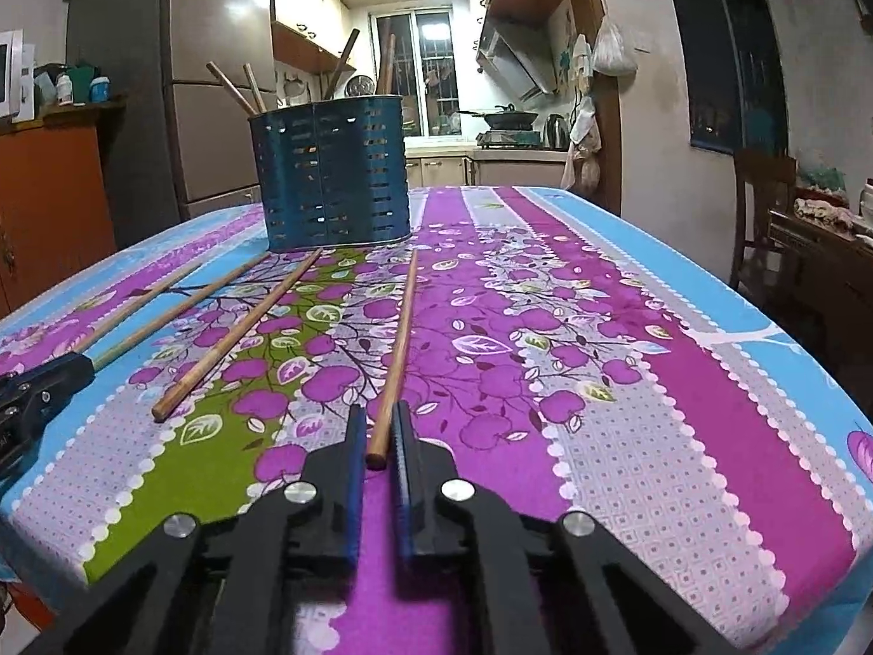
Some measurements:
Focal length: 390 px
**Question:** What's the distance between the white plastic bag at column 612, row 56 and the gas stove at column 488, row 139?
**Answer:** 108.1 centimetres

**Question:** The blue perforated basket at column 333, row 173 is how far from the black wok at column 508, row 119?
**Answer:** About 213.0 centimetres, straight-line.

